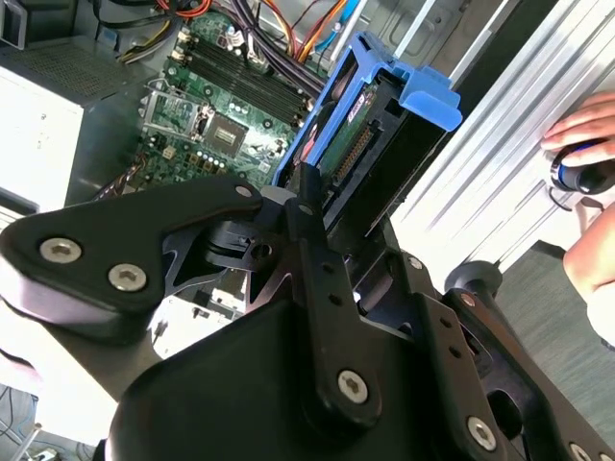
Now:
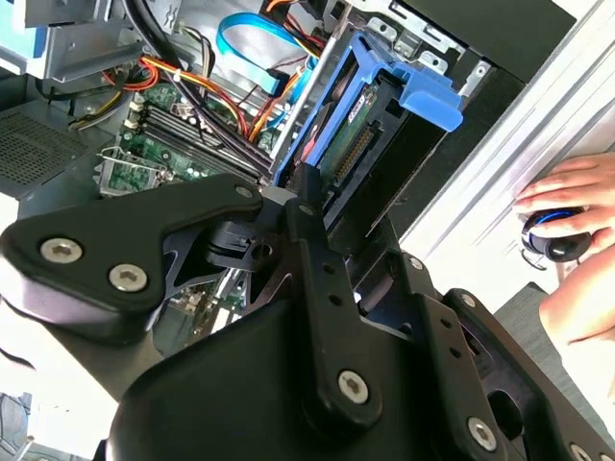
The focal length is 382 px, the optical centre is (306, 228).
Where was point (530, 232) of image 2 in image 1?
[561, 166]
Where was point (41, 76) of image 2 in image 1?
out of view
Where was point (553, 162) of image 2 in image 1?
[584, 95]
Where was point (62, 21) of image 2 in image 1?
out of view
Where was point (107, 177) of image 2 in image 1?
[151, 112]
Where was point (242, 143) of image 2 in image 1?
[292, 64]
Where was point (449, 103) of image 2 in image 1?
moved
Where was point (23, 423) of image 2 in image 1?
[30, 411]
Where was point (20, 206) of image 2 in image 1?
[84, 116]
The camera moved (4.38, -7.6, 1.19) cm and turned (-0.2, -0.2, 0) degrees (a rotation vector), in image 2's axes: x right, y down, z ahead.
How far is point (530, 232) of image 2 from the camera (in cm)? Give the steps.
Same point in image 1: (561, 166)
Lens distortion: small
Corrected for the turn = (561, 166) rotated by (0.2, 0.2, 0) degrees = (563, 164)
Shift in y = 164 − 232 = -68 px
Pixels from centre = 164 − 228 = -64 px
Depth = (focal length × move down − pixels from centre × move ahead) / shift = (382 × (-7.6) − (-64) × 1.19) / (-68) = (-2903.2 − (-76.16)) / (-68) = -2827.04 / (-68) = 41.6 cm
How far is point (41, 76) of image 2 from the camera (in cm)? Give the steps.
Same point in image 1: out of view, so can't triangulate
Estimated depth ≈ 23.4 cm
